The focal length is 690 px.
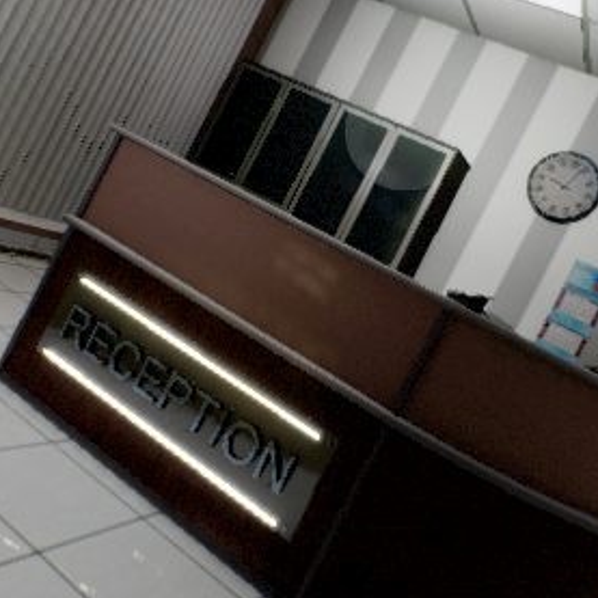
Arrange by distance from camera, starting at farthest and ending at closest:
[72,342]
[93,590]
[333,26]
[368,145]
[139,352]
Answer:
[333,26] > [368,145] > [72,342] > [139,352] > [93,590]

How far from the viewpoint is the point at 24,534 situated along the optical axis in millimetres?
2205

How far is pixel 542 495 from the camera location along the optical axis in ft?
7.48

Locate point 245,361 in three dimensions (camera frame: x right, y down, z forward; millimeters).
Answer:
(-191, 217, 2616)

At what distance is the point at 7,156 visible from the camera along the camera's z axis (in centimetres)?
485

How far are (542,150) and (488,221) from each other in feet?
2.40

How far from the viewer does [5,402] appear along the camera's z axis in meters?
2.93

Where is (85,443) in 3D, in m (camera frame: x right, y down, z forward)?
(-0.83, 0.55, 2.84)

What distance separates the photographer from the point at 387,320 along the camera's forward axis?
240cm

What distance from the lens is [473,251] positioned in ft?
18.6

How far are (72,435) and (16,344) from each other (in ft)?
1.65

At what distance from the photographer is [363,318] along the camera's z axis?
7.99ft

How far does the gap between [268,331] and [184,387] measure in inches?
15.8

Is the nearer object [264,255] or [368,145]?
[264,255]

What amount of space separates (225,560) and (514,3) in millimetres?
4201

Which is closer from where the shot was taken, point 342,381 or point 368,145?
point 342,381

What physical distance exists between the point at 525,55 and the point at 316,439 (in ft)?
14.7

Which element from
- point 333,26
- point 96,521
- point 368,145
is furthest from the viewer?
point 333,26

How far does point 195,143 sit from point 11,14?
8.07 ft

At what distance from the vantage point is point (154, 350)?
2.77m

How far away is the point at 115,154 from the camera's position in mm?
2954

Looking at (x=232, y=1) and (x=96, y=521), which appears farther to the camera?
(x=232, y=1)

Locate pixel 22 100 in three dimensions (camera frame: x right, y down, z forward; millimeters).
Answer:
(-1865, -1375, 4710)
